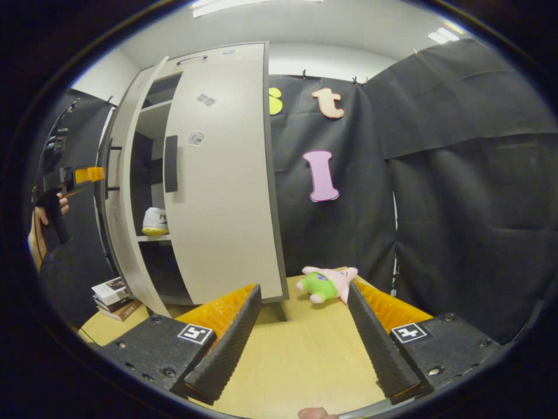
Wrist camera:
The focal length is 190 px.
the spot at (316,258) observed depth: 97.6 centimeters.
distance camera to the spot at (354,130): 98.0 centimeters.
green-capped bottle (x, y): No green-capped bottle visible.
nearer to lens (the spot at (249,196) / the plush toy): The spot at (249,196).
